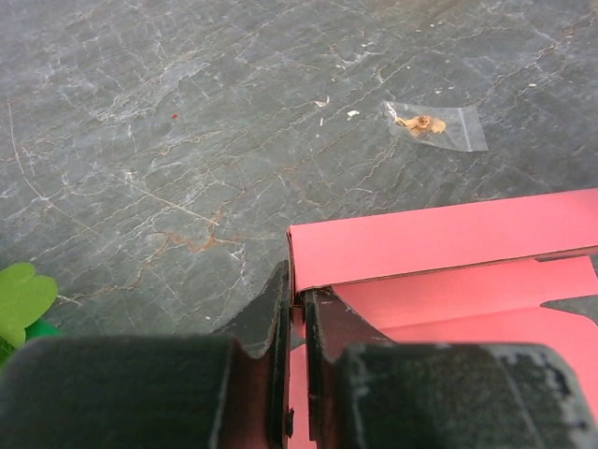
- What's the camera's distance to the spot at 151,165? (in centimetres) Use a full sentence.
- The z-distance from the camera to the spot at 151,165 is 25.1 cm.
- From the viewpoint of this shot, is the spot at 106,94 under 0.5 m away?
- yep
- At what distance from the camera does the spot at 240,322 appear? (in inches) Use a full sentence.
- The estimated depth of the spot at 240,322 from the camera is 3.5 in.
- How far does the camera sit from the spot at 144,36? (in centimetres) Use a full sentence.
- The camera sees the spot at 144,36 at a depth of 32.1 cm.
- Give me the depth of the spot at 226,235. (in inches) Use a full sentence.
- The distance from the camera to the spot at 226,235 is 8.7 in.
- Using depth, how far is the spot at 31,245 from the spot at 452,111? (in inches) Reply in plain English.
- Straight-line distance, the spot at 31,245 to the spot at 452,111: 11.4 in.
